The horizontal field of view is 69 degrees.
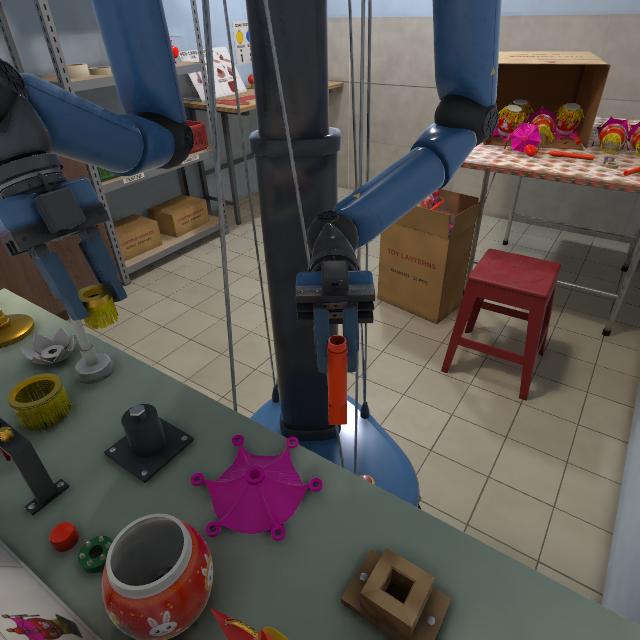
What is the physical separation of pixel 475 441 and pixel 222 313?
1.349 m

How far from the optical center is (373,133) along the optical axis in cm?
349.6

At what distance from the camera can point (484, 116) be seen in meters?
0.715

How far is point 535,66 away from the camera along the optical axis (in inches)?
88.96

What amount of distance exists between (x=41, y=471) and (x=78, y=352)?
30.6 cm

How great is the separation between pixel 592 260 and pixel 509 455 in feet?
5.557

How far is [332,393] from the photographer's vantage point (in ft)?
1.709

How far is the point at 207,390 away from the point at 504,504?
1159 mm

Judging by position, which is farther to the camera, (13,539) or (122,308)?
(122,308)

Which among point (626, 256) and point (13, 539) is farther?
point (626, 256)

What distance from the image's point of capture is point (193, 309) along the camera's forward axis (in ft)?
7.837

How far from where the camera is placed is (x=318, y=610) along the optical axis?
0.454 meters

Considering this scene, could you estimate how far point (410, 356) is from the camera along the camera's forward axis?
2.030m

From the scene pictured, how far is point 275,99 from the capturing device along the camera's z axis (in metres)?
0.821

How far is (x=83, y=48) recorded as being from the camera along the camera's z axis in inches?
94.64

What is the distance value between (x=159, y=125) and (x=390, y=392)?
139.5cm

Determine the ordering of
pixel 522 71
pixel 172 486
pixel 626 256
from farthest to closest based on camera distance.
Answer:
pixel 626 256 > pixel 522 71 > pixel 172 486

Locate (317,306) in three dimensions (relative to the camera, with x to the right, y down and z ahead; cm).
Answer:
(-0.3, -1.6, 54.6)

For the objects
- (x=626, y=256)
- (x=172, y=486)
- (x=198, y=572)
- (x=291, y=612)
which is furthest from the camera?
(x=626, y=256)

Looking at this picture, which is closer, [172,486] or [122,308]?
[172,486]

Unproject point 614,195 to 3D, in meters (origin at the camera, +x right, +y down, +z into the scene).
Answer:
(1.790, -0.757, 2.810)

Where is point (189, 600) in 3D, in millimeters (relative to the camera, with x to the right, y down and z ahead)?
(-115, 247, 407)

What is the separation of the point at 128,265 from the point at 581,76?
2518mm
